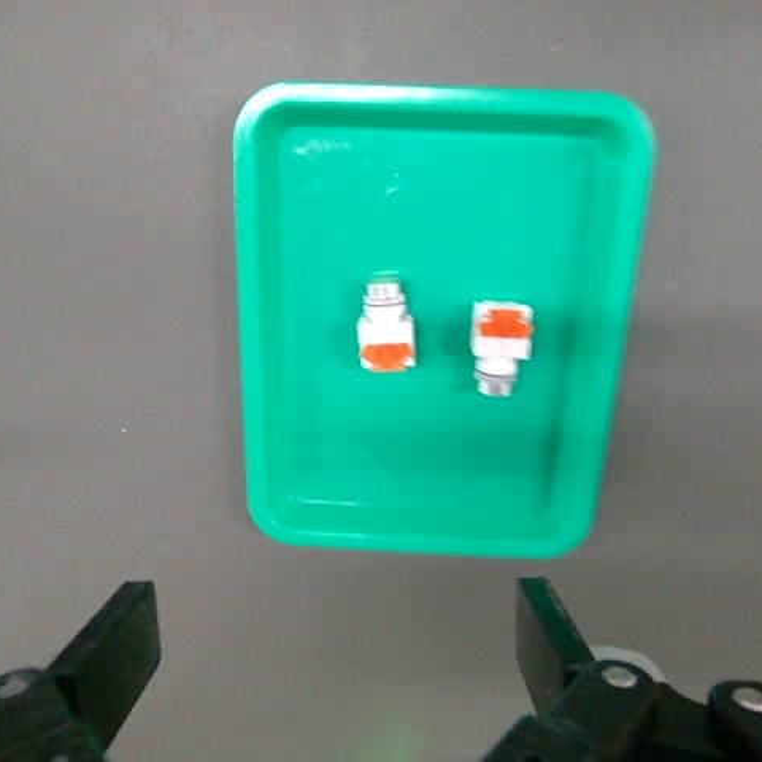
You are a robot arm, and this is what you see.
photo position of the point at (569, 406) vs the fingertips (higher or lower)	Higher.
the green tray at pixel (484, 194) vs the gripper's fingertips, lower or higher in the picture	Higher.
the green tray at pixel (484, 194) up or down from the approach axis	Up.
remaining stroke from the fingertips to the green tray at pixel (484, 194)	27 centimeters.
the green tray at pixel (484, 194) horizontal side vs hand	Right.
